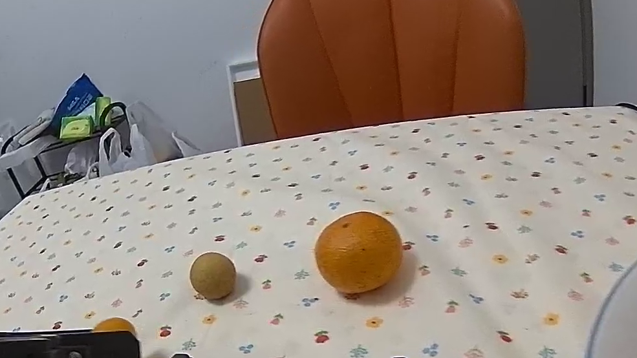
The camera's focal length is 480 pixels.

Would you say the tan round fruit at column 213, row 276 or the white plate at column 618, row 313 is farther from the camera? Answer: The tan round fruit.
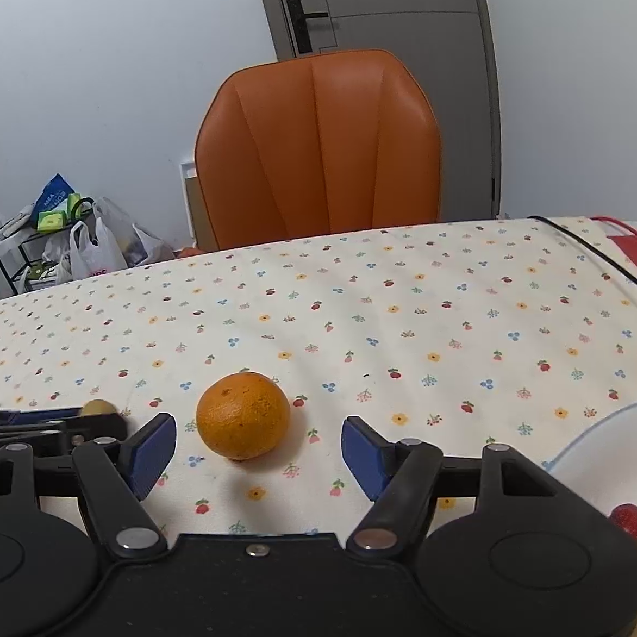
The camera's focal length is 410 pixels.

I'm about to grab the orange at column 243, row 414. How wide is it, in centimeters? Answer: 4.4 cm.
